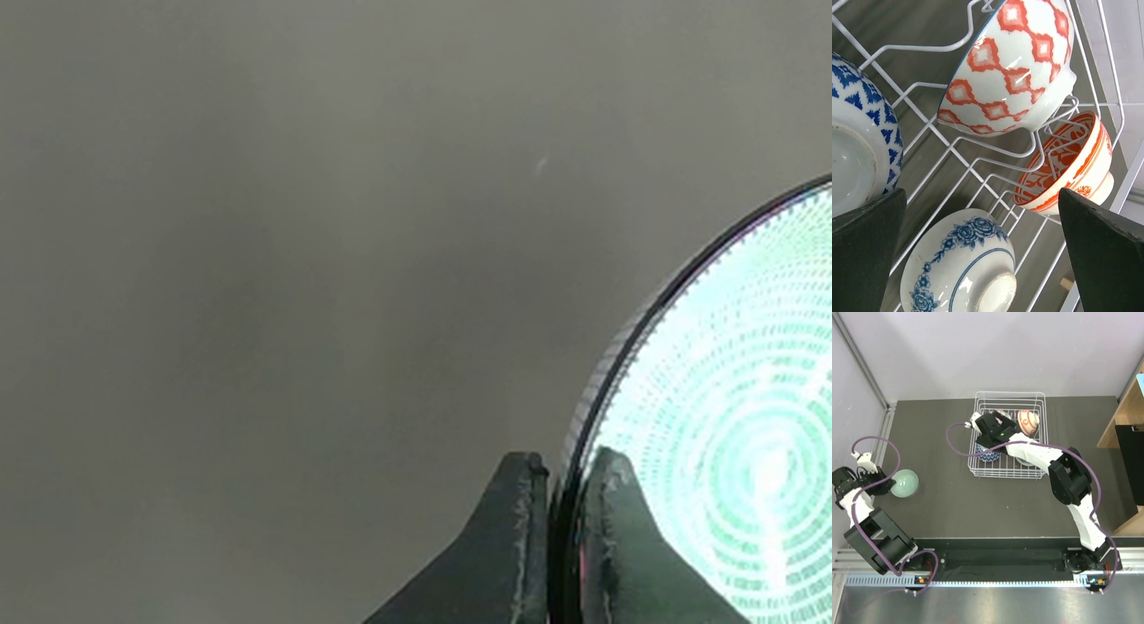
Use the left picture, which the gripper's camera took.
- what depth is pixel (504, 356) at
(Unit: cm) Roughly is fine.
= 24
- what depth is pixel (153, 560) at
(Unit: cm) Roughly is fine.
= 23
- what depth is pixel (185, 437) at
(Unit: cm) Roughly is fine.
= 23
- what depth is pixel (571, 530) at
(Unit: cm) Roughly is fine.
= 11
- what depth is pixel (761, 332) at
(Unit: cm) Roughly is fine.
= 17
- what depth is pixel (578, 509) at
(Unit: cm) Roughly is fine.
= 12
